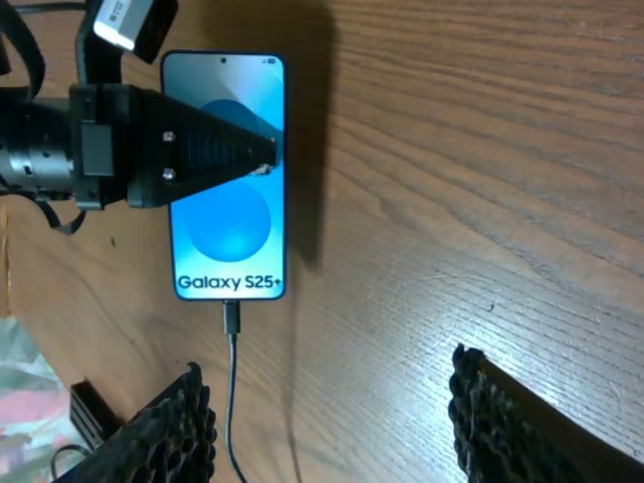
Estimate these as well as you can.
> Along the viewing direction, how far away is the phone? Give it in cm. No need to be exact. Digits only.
28
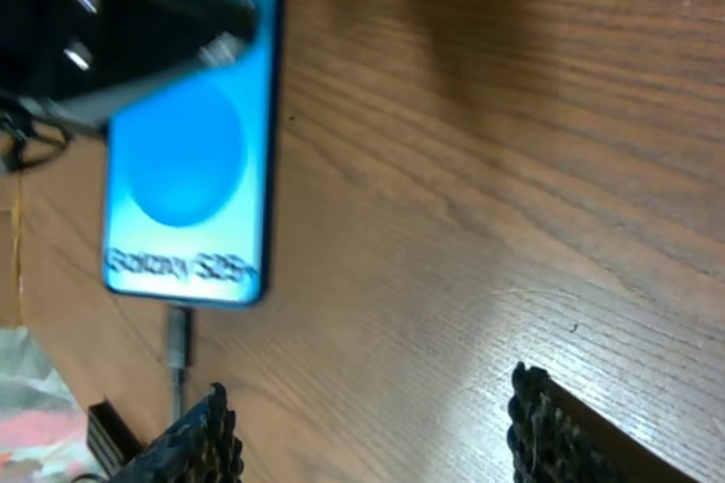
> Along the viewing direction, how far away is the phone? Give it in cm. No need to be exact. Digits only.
18
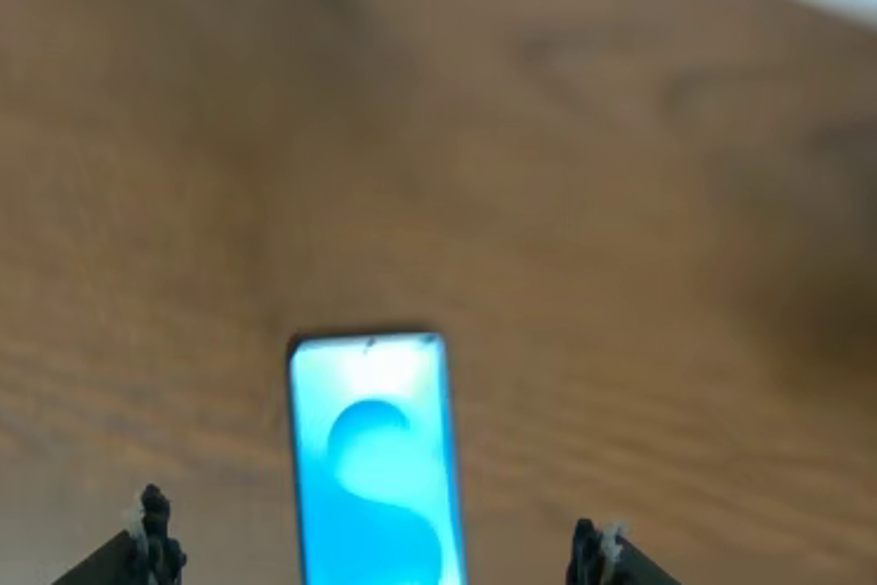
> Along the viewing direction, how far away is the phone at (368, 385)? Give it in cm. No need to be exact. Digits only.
36
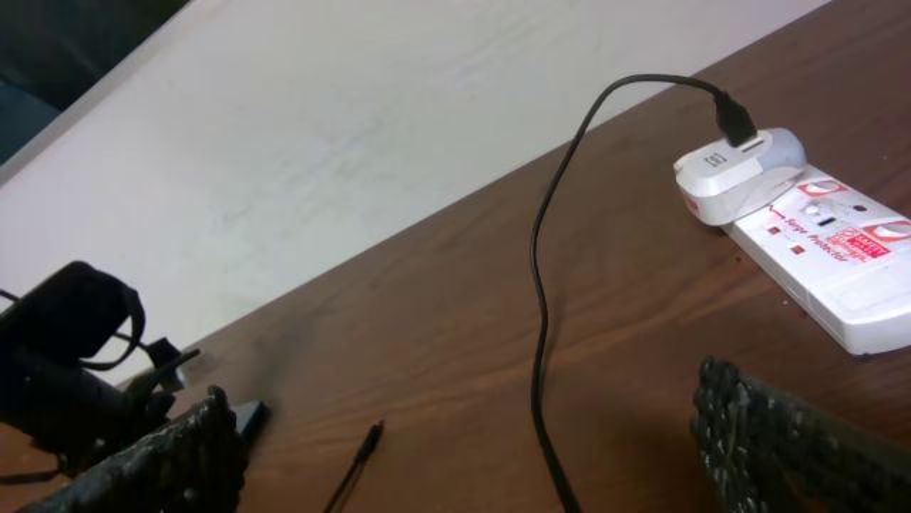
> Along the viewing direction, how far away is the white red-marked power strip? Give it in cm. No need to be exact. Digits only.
25
